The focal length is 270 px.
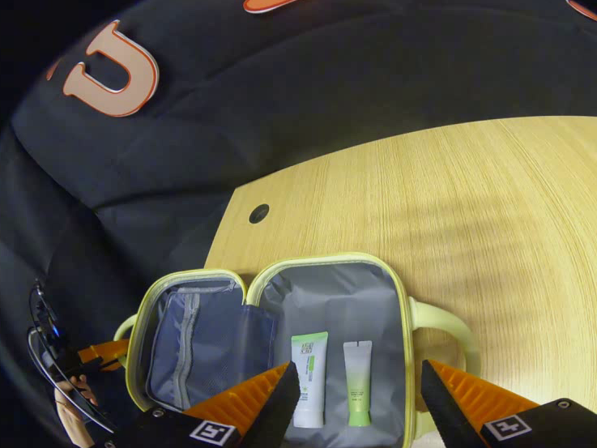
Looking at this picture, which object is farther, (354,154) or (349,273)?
(354,154)

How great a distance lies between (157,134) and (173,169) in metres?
0.12

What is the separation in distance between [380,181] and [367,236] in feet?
0.43

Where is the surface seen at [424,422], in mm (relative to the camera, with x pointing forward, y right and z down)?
(155, 109, 211)

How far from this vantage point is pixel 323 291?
13.81 inches

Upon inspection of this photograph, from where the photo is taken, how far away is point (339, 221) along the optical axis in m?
0.45

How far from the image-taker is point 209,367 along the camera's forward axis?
339 millimetres

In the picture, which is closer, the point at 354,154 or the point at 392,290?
the point at 392,290

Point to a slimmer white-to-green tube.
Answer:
(358,383)

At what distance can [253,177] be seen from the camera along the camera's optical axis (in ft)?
2.10

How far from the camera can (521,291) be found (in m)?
0.21

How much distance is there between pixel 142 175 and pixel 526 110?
855 mm

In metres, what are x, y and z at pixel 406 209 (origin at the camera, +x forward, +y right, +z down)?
(0.384, 0.167, -0.029)

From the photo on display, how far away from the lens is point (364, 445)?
0.19 m

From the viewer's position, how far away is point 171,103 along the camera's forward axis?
0.41 metres

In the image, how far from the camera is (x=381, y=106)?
41.4 centimetres

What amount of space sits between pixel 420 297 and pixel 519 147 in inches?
14.54

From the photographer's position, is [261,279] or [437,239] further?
[261,279]
